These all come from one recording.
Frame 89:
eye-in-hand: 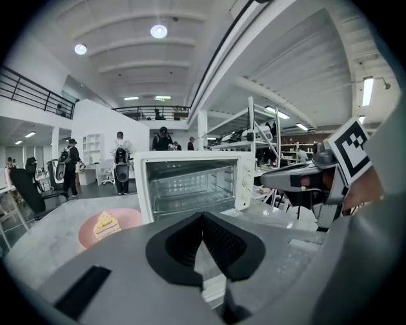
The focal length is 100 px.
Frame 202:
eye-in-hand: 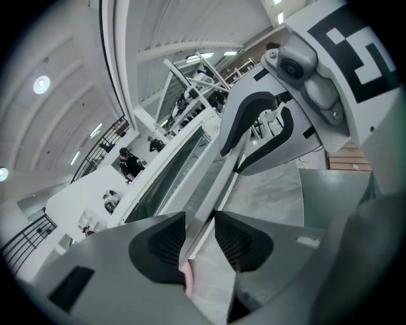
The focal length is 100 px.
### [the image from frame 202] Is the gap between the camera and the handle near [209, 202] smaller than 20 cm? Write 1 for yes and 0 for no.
1

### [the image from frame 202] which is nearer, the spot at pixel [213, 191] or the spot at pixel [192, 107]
the spot at pixel [213, 191]

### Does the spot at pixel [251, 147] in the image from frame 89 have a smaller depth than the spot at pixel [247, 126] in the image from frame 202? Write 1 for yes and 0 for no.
0

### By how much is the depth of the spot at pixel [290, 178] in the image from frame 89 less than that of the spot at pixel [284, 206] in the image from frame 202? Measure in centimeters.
7 cm

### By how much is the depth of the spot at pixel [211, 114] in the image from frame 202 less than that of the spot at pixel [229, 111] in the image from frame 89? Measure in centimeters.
301 cm

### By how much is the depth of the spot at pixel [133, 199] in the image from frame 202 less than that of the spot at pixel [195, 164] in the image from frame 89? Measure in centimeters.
17 cm

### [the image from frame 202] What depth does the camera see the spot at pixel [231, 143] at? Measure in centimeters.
approximately 11 cm

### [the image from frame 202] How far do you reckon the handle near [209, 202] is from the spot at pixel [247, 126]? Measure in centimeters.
approximately 11 cm

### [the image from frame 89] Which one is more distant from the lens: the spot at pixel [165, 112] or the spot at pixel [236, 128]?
the spot at pixel [165, 112]

